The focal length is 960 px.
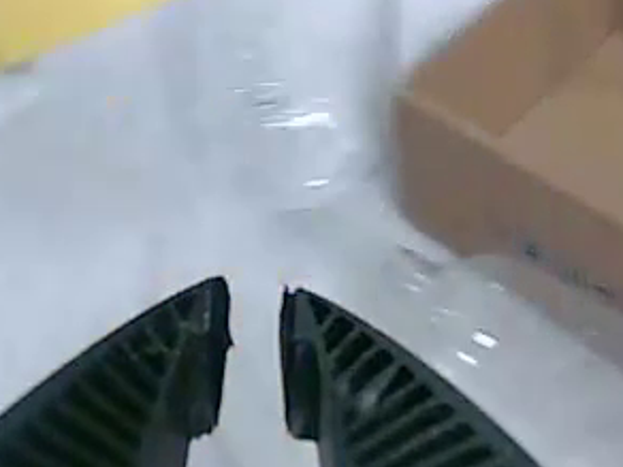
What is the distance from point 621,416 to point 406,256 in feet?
0.264

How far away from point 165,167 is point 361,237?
7.7 centimetres

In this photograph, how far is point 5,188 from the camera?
0.342 meters

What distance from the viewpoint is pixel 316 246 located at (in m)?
0.312

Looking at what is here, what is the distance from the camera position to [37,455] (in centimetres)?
9.7

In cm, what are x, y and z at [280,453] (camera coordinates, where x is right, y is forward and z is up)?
(-0.9, 26.8, -6.0)

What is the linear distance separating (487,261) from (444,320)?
0.027 m

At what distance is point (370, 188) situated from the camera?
32.9 centimetres

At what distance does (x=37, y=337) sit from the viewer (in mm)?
300

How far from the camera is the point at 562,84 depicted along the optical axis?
36.9cm

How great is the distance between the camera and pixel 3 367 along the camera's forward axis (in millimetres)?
294

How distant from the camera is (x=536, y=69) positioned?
353 mm

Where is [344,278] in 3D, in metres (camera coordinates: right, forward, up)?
(0.010, 0.304, -0.014)

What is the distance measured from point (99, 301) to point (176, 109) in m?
0.088

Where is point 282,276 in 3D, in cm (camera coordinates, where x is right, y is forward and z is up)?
(-0.9, 30.6, -1.3)

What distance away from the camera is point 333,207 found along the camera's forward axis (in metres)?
0.323
